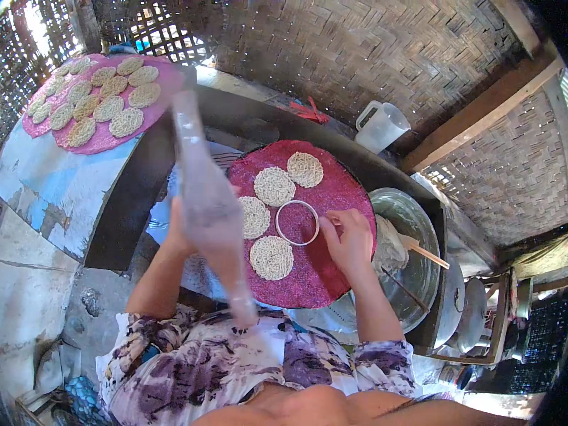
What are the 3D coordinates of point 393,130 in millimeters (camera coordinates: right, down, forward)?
(341, -250, 577)

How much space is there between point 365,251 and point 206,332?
0.270 m

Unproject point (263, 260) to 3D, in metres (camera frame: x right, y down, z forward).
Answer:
(-0.035, 0.083, 0.376)

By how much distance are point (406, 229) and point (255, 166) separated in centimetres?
57.4

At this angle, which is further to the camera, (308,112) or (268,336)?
(308,112)

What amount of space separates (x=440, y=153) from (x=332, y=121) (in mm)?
394

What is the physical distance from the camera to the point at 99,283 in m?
0.957

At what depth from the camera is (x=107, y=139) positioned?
1.038ft

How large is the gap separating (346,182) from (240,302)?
1.215ft

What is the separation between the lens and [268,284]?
0.371 m

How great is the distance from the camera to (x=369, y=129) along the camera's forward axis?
2.136 feet

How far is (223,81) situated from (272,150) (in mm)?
397

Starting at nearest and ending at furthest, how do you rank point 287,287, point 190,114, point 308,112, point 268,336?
point 190,114
point 268,336
point 287,287
point 308,112

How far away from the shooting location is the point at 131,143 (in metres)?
0.333

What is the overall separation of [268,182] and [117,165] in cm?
30.2

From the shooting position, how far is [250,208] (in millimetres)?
399

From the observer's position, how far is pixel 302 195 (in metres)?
0.447

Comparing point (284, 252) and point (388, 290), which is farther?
point (388, 290)

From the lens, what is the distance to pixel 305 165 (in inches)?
18.18

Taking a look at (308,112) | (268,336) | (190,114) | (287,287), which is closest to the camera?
(190,114)

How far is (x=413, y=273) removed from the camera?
654 mm

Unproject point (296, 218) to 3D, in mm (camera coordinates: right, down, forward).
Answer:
(24, 11, 432)
